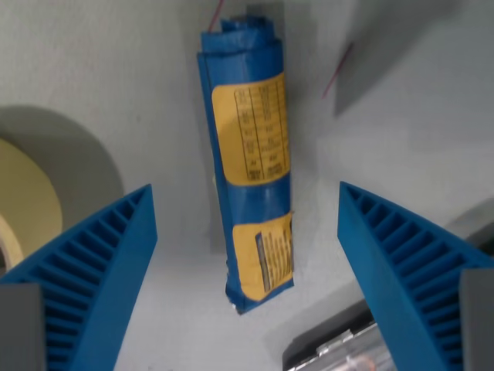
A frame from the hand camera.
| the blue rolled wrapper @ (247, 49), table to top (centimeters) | 3.2 |
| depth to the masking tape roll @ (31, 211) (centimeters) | 23.1 |
